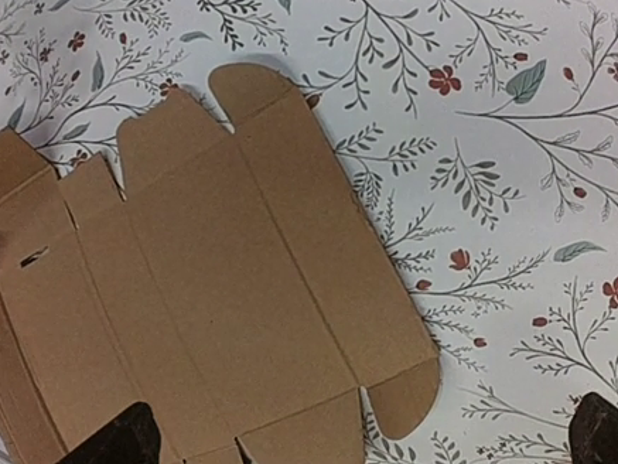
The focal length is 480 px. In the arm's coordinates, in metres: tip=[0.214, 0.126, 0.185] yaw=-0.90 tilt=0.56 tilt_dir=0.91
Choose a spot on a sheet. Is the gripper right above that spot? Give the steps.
Sheet: pixel (215, 272)
Going straight down, the gripper lands at: (407, 310)
Error right in the image ≈ -0.116 m
Error up in the image ≈ 0.022 m
Image right, in the arm's axes = (cos(yaw), sin(yaw)) = (cos(-0.90), sin(-0.90)) = (0.622, -0.783)
Image up, in the arm's axes = (-sin(yaw), cos(yaw)) = (0.783, 0.622)
Move = error right * image right + error up * image up = -0.116 * (0.622, -0.783) + 0.022 * (0.783, 0.622) = (-0.055, 0.105) m
New position = tip + move = (0.214, 0.126) + (-0.055, 0.105) = (0.159, 0.231) m
Distance to move = sqrt((-0.055)^2 + 0.105^2) = 0.119 m
Lined up (within 0.02 m)? 0.119 >= 0.02, so no
